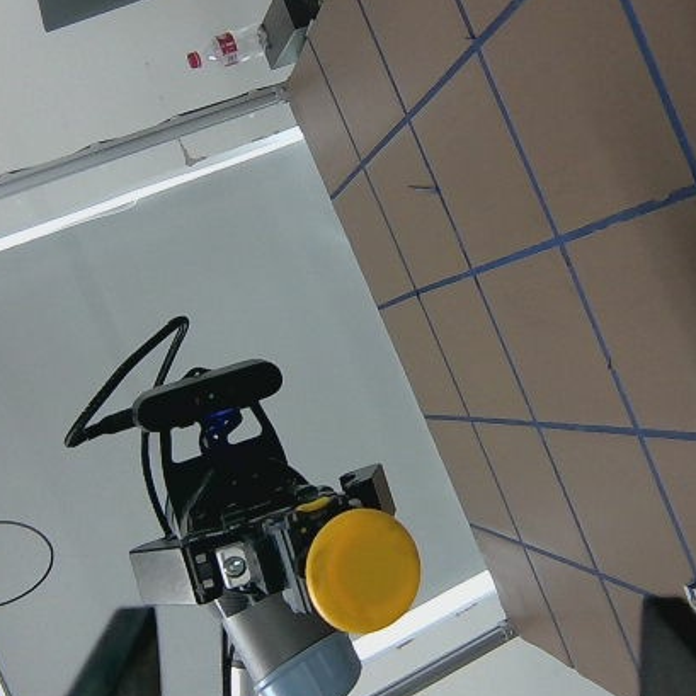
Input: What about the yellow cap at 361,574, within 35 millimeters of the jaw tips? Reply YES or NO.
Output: NO.
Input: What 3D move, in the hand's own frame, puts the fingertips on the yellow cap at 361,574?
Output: Left 5 millimeters; down 24 millimeters; forward 84 millimeters.
